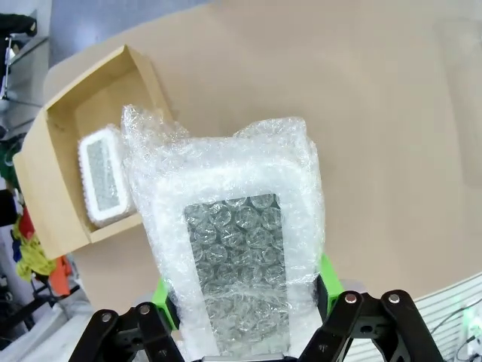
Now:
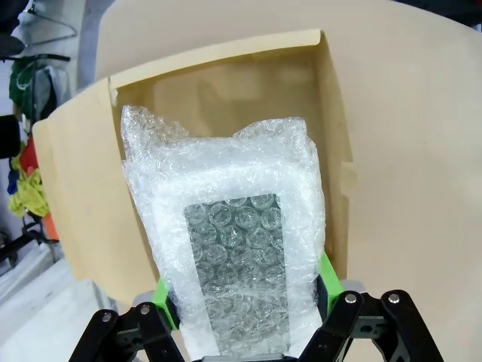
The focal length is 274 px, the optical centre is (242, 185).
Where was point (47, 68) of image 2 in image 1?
hidden
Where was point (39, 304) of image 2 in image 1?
[56, 353]
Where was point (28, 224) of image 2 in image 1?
[37, 289]
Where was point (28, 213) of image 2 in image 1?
[35, 277]
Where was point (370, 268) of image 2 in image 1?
hidden
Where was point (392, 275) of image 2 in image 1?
hidden
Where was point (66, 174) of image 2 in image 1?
[32, 176]
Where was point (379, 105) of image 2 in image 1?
[199, 72]
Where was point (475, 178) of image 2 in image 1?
[305, 90]
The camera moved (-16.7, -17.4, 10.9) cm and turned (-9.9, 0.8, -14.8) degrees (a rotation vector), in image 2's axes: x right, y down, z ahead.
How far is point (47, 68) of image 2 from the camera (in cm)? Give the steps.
In image 1: hidden, so can't triangulate
Estimated depth ~ 104.9 cm
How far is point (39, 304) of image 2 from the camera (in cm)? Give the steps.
In image 1: (56, 353)
Lens distortion: too large to triangulate
Estimated depth ~ 102.9 cm
